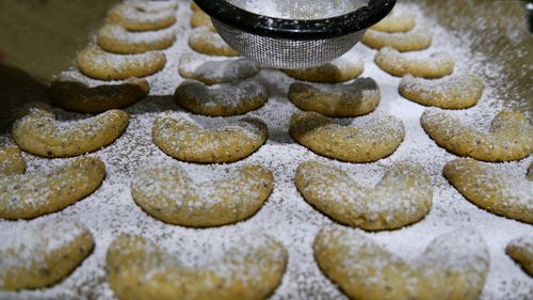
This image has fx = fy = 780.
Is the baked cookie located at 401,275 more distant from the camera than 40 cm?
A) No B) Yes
A
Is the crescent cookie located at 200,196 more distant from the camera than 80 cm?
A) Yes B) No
B
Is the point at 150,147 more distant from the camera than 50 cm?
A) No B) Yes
A
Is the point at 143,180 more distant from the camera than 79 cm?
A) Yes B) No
B
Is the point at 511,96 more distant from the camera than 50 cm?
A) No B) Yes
A
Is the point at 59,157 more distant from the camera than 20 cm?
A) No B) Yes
B
